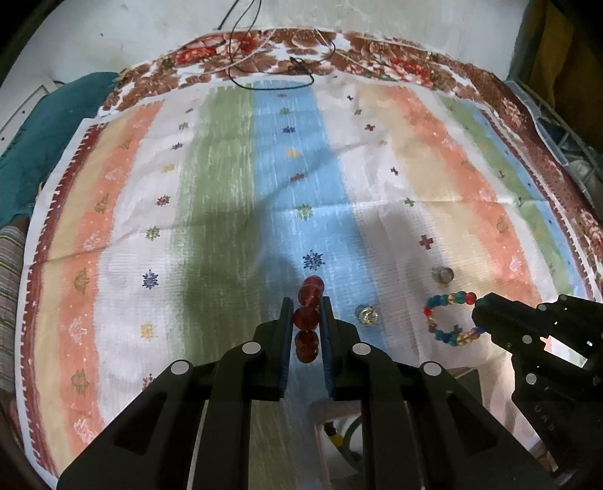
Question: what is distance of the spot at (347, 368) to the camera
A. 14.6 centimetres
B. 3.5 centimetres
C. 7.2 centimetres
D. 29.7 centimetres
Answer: C

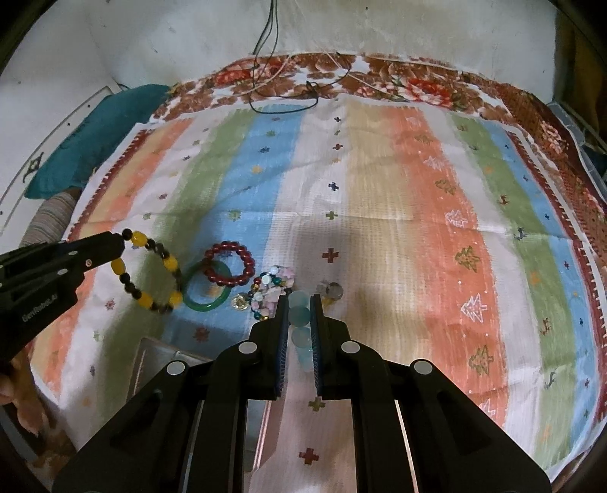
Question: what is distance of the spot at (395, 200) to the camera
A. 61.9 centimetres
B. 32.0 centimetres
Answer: B

